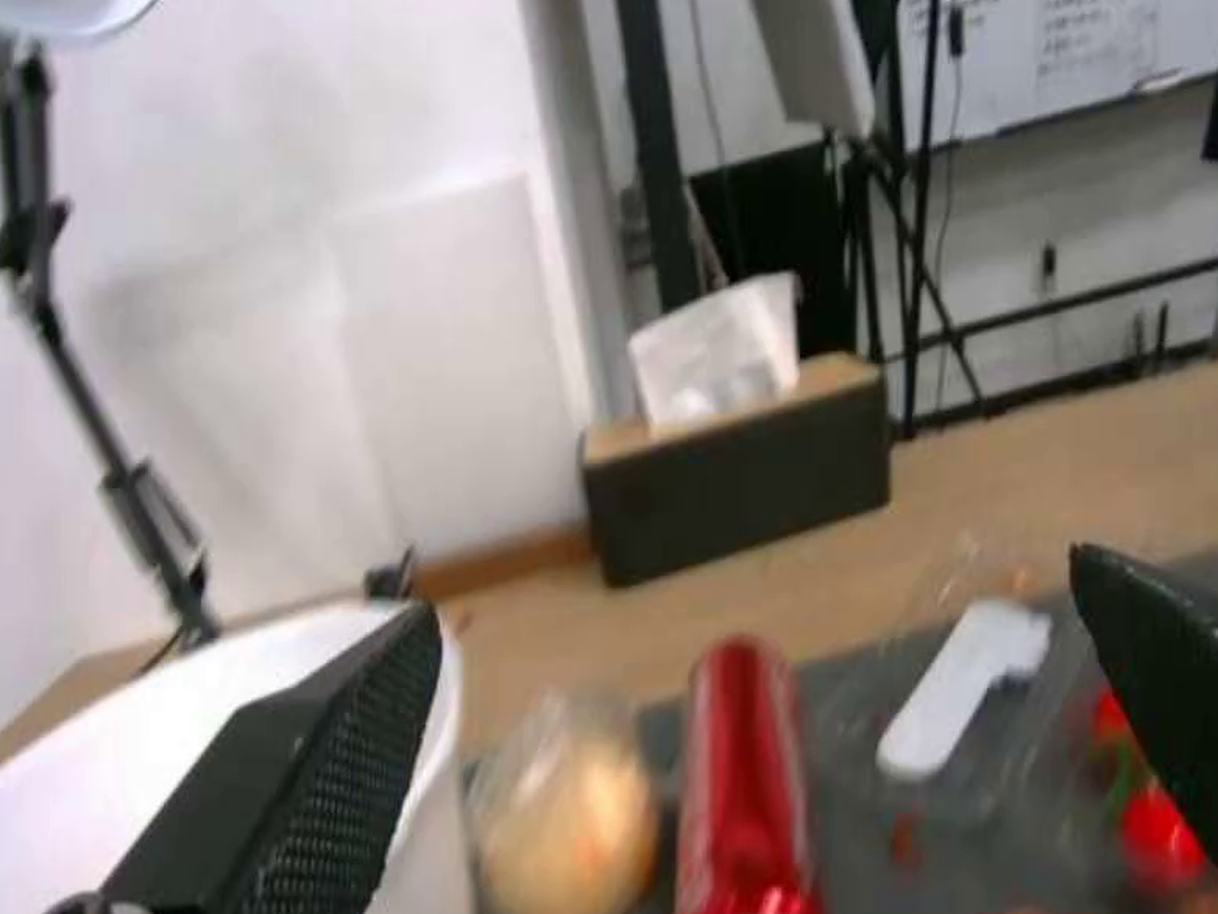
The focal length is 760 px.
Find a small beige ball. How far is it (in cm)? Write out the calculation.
Position in the image: (563, 821)
Edge pixels: (470, 834), (655, 804)
Span in the image = sqrt((655 - 470)^2 + (834 - 804)^2) = 187 px
Physical span: about 7.7 cm
Depth = focal length * physical span / span in the image = 760 * 7.7 / 187 = 31.3 cm
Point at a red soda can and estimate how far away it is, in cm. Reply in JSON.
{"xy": [744, 807], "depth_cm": 26.6}
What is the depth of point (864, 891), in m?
0.302
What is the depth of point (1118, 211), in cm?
246.0
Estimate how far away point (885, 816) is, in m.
0.327
